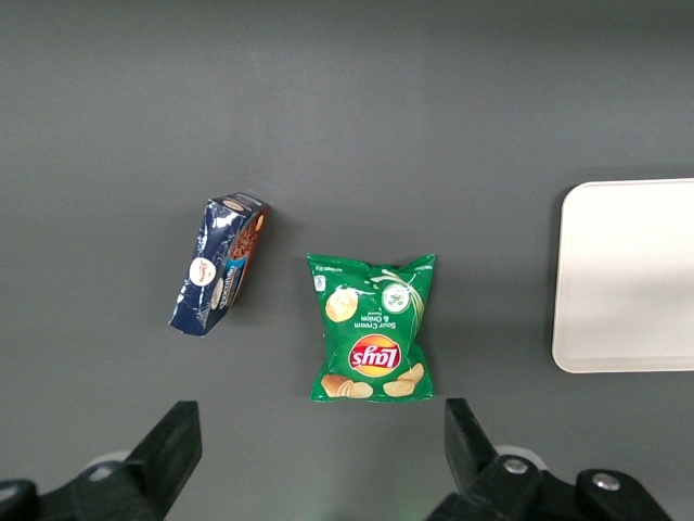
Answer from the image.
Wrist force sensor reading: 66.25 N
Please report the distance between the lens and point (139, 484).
0.100 m.
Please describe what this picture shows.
The picture shows a dark blue snack package, a green bag of Lay's chips and a pale rectangular tray on a grey surface, with two black gripper fingers at the bottom edge.
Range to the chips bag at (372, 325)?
0.513 m.
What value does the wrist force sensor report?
The wrist force sensor reports 66.25 N.
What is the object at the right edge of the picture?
A pale rectangular tray.
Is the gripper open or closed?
The gripper is open.
